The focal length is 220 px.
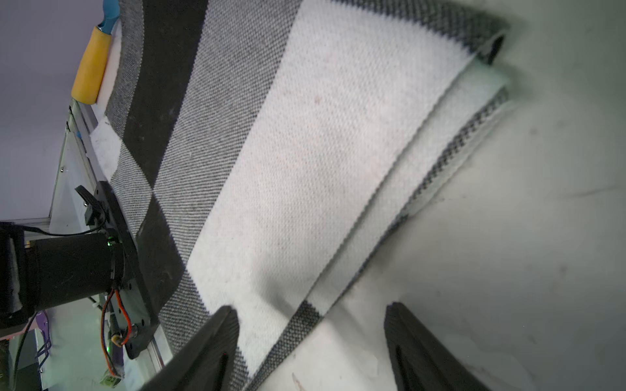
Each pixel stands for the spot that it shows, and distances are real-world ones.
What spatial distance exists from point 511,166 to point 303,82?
8.5 cm

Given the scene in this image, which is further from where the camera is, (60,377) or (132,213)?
(60,377)

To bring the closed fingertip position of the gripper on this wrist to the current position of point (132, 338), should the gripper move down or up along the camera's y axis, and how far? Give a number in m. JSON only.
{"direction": "down", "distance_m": 0.087}

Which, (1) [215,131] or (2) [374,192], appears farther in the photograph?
(1) [215,131]

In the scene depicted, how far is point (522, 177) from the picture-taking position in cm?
7.6

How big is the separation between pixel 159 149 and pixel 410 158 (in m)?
0.19

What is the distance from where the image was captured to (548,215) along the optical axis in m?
0.07

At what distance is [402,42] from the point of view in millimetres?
76

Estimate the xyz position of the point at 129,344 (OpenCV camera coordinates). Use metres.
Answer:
(-0.184, 0.146, 0.225)

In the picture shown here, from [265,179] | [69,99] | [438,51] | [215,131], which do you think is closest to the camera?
[438,51]

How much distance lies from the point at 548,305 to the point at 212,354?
111 mm

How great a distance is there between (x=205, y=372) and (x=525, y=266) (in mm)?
109

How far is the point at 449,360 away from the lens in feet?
0.20

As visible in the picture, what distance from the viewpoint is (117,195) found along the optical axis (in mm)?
253

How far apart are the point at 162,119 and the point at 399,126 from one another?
185mm

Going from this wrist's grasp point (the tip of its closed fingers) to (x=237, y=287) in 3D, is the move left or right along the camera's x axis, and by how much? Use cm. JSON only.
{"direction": "left", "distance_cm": 4.2}

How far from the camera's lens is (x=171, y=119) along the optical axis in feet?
0.56

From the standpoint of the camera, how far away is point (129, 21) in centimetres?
22.8

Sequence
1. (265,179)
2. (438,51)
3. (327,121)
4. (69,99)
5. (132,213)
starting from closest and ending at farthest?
(438,51) < (327,121) < (265,179) < (132,213) < (69,99)

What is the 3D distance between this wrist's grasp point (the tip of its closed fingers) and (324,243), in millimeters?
30

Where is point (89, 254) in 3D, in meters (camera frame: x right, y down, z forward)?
(-0.226, 0.059, 0.225)

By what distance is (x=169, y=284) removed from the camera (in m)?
0.17

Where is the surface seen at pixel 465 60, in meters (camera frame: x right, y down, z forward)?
(0.049, -0.039, 0.069)

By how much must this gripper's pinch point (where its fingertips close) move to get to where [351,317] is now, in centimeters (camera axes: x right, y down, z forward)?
(2.0, 0.7, 1.3)

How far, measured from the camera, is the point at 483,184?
0.08 m

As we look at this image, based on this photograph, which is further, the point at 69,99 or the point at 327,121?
the point at 69,99

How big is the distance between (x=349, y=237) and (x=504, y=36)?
88 mm
